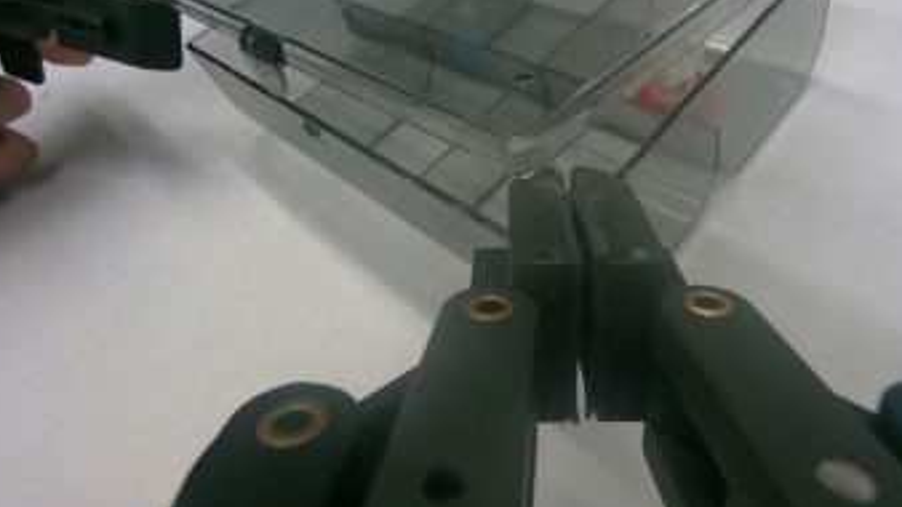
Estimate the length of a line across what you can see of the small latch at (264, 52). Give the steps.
Actual size ~ 2.1 cm
Opposite edges: (251, 26), (284, 92)
Size in the image = sqrt((284 - 251)**2 + (92 - 26)**2) = 74 px
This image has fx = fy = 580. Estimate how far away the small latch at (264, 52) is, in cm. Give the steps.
Distance = focal length * actual size / size in the image = 580 * 2.1 / 74 = 16.5 cm
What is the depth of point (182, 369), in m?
0.173
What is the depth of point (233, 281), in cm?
19.2
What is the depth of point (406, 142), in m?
0.211
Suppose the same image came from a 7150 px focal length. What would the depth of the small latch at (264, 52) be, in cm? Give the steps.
Distance = focal length * actual size / size in the image = 7150 * 2.1 / 74 = 202.9 cm
